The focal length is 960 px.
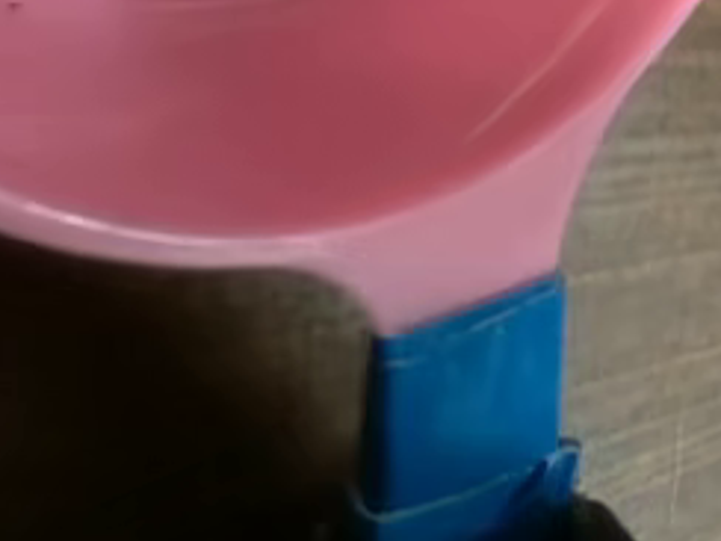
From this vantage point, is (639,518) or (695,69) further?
(639,518)

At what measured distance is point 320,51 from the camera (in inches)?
2.70

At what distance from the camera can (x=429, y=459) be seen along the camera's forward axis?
7.8 cm

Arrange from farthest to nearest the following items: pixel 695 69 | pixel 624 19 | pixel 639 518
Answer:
pixel 639 518 → pixel 695 69 → pixel 624 19

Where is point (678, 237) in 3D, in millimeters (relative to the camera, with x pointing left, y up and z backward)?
(-41, 4, -120)

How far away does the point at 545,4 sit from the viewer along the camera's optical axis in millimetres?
67

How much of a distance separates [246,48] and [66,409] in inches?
1.31

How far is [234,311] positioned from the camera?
8.6 cm

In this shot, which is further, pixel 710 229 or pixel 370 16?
pixel 710 229

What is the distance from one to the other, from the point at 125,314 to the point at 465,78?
1.36 inches

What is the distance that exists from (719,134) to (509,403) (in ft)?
0.19

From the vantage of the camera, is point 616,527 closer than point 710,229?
Yes

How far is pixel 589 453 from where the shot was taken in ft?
0.40

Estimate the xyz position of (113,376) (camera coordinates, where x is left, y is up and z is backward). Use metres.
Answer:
(0.020, -0.009, -0.082)

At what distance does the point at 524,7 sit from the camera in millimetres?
68

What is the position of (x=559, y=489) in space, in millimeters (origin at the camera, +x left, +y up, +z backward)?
(-18, -20, -88)

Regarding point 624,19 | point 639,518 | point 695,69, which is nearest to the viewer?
point 624,19

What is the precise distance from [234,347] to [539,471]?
29 mm

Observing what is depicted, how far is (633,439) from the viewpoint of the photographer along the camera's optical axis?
0.13m

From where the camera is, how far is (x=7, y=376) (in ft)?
0.25

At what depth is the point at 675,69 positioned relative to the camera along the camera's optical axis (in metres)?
0.11

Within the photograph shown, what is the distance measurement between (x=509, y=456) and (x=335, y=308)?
22mm
